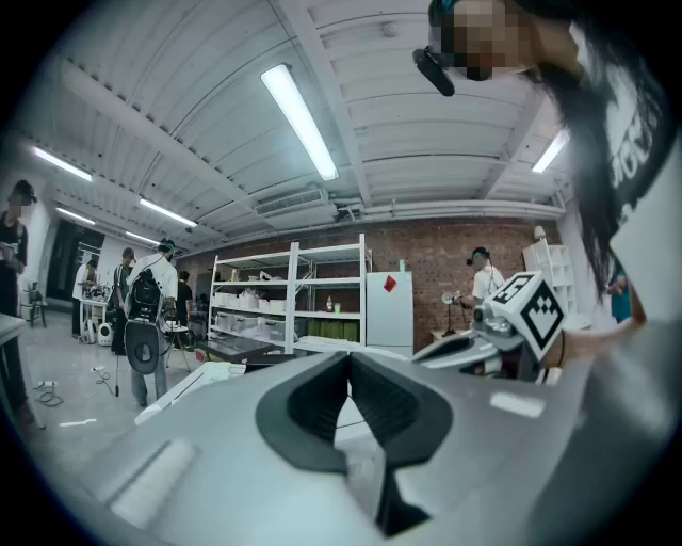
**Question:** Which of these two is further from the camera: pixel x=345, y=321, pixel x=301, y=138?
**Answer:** pixel x=345, y=321

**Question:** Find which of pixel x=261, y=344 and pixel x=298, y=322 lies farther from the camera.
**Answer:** pixel x=298, y=322

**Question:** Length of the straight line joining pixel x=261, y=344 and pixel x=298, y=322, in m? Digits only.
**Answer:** 0.76

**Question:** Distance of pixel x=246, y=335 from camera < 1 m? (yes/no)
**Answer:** No.

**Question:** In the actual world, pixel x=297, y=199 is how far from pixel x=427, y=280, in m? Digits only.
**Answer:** 2.34

